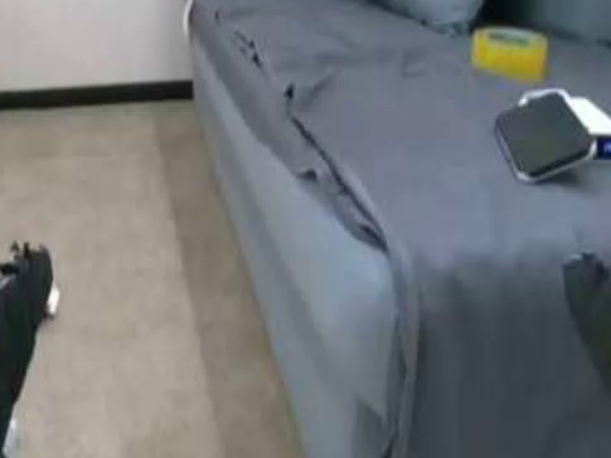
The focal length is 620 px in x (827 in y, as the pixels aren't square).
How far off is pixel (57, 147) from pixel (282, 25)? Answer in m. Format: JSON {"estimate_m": 0.759}
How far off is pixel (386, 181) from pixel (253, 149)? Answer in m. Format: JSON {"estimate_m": 0.304}
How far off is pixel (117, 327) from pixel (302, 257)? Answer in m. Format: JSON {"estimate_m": 0.474}
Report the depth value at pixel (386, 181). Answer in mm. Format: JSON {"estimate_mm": 660}
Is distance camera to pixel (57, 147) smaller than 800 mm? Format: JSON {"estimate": false}
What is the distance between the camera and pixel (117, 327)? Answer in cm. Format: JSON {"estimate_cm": 102.0}
